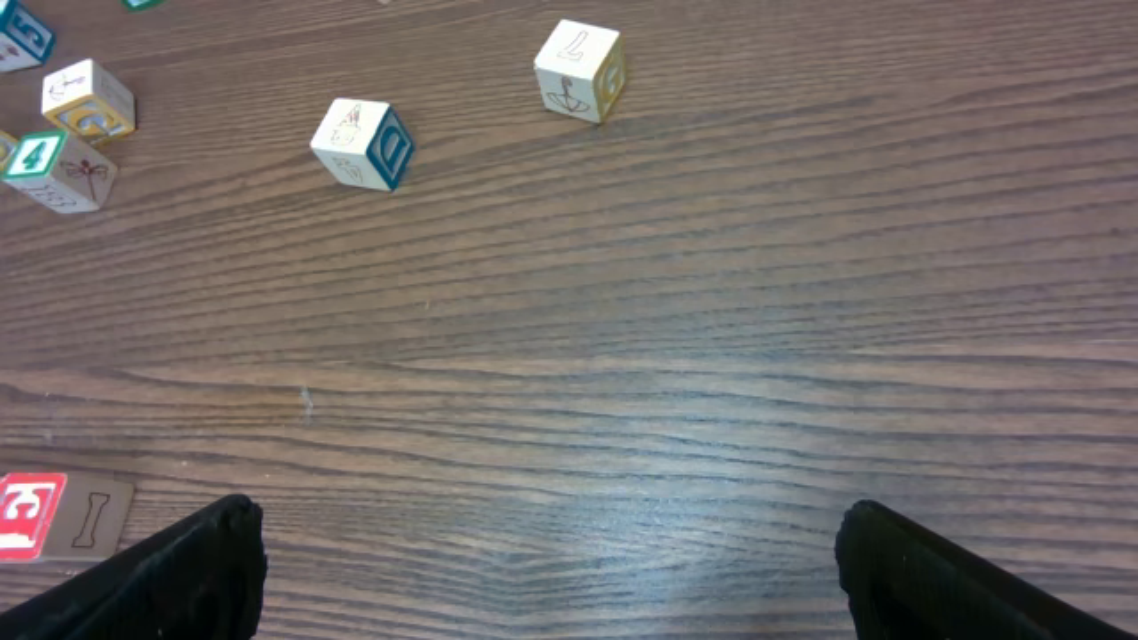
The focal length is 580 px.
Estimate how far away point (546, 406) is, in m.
0.224
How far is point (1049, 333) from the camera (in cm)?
20.0
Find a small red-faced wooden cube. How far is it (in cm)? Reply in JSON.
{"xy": [61, 507], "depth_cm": 21.2}
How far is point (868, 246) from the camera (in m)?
0.226
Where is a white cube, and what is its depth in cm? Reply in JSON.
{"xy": [578, 64], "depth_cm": 25.3}
